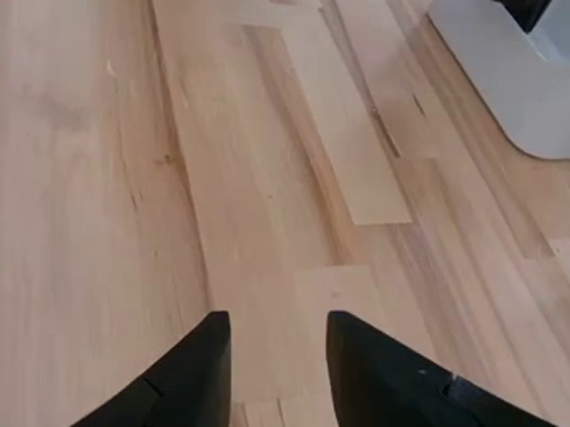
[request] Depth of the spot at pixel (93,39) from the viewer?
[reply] approx. 328 mm
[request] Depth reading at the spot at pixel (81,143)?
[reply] approx. 279 mm
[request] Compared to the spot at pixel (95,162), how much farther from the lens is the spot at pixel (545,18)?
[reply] approx. 249 mm
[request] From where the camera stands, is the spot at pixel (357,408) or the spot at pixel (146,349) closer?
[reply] the spot at pixel (357,408)
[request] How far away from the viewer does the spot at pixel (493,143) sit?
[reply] approx. 398 mm
